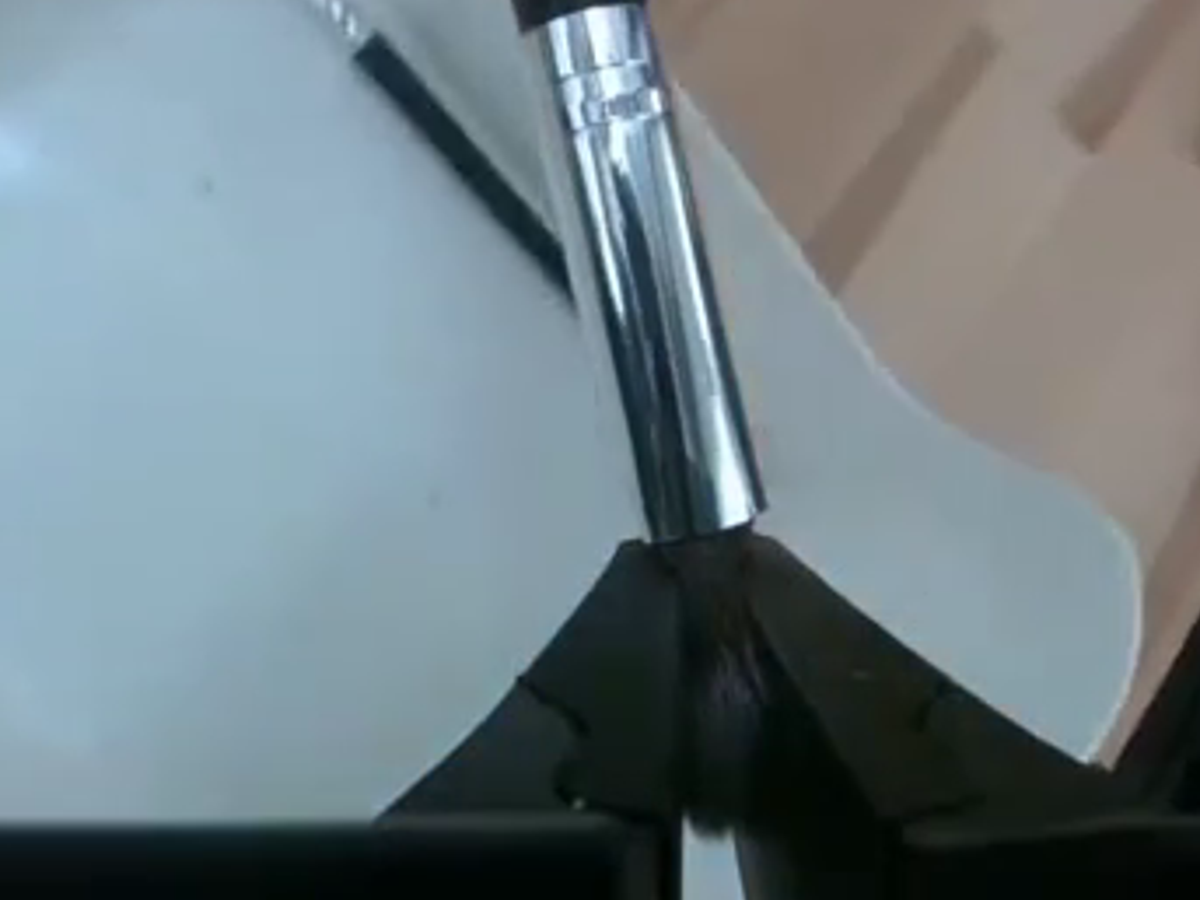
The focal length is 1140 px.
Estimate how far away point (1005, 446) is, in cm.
25.6
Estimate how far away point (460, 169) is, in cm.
20.6
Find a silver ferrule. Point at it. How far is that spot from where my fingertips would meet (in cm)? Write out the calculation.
Where the fingertips would meet: at (706, 591), depth ≈ 11.0 cm
Silver ferrule: at (631, 229), depth ≈ 9.4 cm
Forward = object depth − fingertip depth = 9.4 − 11.0 = -1.6 cm
Right of the fingertips ≈ -0.8 cm
Down from the fingertips ≈ -3.3 cm
Straight-line distance = √(forward² + right² + down²) = √((-1.6)² + (-0.8)² + (-3.3)²) = 3.8 cm
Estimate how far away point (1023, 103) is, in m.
0.260
